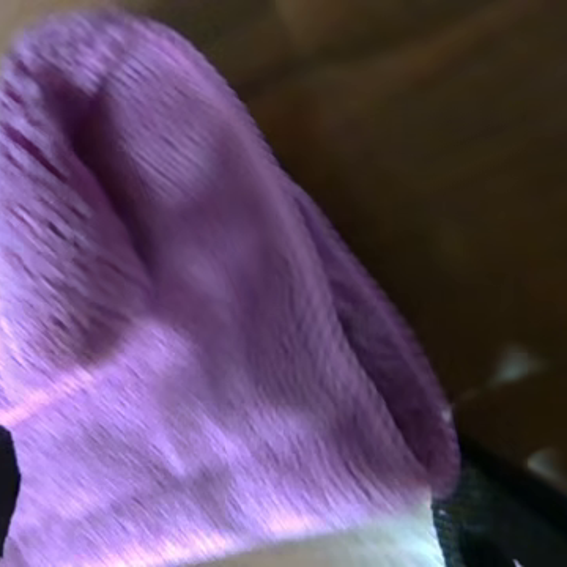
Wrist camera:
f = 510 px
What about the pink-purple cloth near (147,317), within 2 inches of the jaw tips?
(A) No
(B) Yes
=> B
